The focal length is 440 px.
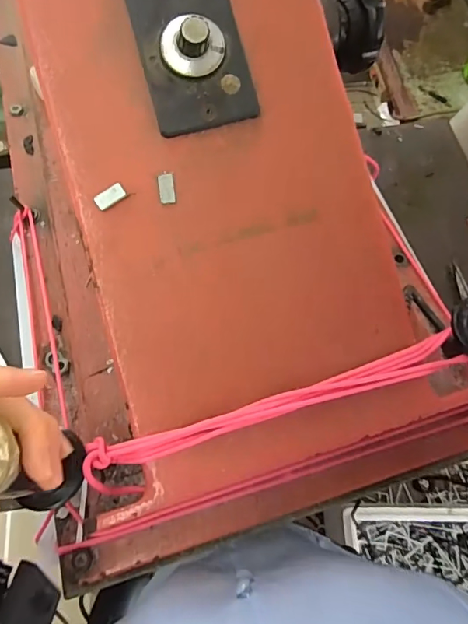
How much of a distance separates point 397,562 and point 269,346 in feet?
3.651

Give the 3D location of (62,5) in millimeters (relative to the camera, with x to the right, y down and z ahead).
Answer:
(-114, -205, 259)

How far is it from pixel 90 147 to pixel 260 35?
0.143 metres

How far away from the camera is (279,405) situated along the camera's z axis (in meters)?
0.308

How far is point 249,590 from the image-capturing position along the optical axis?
0.320 meters

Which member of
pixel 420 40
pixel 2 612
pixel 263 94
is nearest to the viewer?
pixel 2 612

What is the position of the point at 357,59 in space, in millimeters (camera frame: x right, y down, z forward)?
(102, -214, 352)

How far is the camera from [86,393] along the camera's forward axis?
1.179ft

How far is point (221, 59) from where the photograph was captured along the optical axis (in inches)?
10.83

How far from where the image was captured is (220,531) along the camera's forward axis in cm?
35.5

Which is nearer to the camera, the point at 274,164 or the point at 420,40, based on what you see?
the point at 274,164

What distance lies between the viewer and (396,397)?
32.5 centimetres

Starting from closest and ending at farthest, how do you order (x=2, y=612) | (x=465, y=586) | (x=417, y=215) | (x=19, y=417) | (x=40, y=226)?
(x=19, y=417) < (x=2, y=612) < (x=40, y=226) < (x=417, y=215) < (x=465, y=586)

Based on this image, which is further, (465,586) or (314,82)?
(465,586)

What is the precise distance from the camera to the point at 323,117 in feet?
0.968

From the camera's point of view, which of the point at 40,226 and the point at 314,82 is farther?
the point at 40,226

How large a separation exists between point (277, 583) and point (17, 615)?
0.528ft

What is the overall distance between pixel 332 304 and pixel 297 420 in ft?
0.269

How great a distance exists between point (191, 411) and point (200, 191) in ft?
0.482

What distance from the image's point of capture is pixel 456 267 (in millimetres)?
562

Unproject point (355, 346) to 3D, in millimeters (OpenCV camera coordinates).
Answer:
(81, 19, 319)

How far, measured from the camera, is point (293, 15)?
287 millimetres

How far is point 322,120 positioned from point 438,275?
1.113 feet
